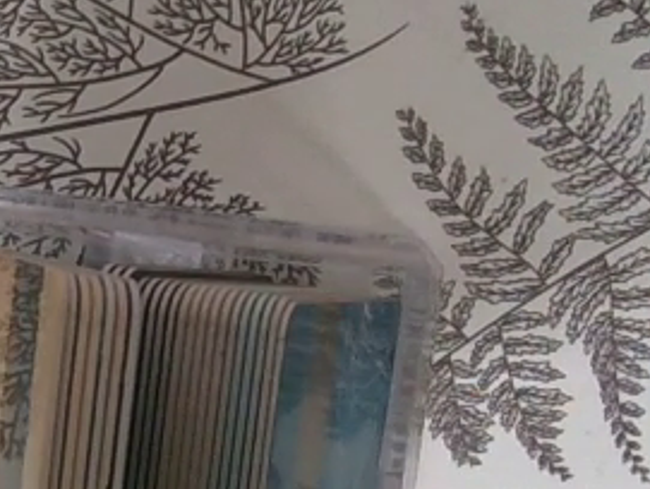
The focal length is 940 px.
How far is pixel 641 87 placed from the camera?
0.15 metres

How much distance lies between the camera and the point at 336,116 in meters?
0.14

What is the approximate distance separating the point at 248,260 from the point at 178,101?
0.03 metres

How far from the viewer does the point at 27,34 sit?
131mm

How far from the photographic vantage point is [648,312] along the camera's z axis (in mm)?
154

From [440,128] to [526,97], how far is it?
1.4cm

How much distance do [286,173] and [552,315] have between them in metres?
0.05

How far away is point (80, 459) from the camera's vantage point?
85 mm

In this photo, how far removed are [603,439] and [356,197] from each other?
0.178 feet

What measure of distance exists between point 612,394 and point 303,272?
5.2cm

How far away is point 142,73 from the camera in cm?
13.5

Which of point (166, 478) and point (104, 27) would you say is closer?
point (166, 478)

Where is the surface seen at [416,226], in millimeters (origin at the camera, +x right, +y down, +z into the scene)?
(13, -3, 145)

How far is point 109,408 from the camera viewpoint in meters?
0.09

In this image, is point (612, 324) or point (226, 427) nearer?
point (226, 427)

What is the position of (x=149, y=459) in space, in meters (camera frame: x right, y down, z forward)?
(-0.018, 0.022, 0.092)

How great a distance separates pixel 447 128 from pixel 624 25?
0.03 meters

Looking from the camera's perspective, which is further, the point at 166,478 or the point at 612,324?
the point at 612,324

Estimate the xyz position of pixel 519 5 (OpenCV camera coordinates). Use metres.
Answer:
(0.028, -0.035, 0.148)

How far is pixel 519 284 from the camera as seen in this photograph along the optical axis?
0.15m

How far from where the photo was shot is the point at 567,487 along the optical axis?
0.15 m
